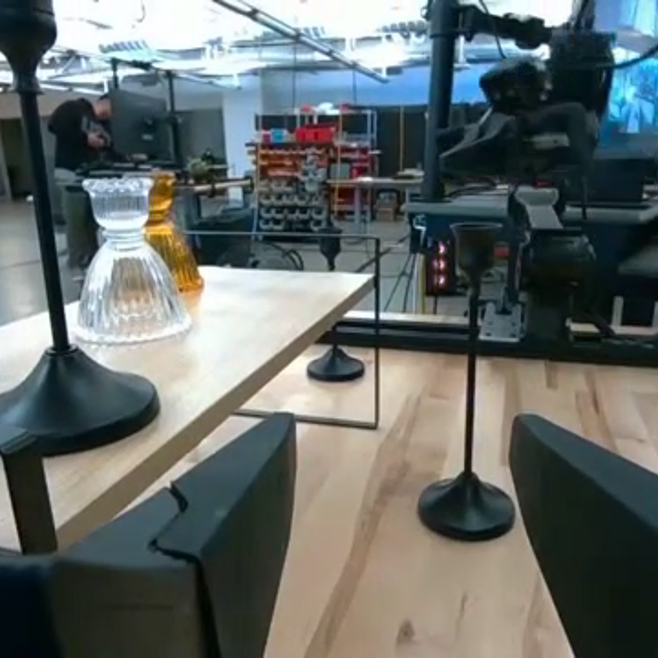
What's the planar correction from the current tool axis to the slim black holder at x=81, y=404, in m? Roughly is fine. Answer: left: 0.12 metres and down: 0.05 metres
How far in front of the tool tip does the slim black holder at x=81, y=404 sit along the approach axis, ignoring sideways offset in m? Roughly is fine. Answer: 0.12 metres
